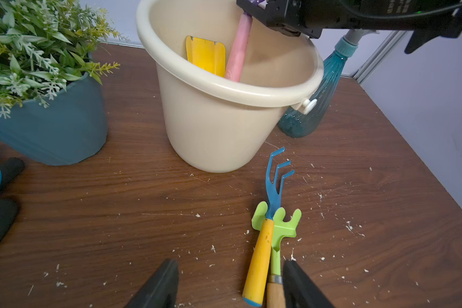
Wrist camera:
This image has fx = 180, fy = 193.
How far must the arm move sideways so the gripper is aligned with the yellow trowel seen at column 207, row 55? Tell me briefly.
Maybe 1.3 in left.
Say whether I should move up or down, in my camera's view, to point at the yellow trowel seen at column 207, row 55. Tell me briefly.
Up, in the camera frame.
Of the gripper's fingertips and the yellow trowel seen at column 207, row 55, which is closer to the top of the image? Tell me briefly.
The yellow trowel seen at column 207, row 55 is closer to the top edge than the gripper's fingertips.
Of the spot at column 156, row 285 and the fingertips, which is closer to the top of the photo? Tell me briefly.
The fingertips are nearer the top of the photo than the spot at column 156, row 285.
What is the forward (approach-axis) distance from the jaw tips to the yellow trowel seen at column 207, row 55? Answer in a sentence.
I'd say 10.7 in.
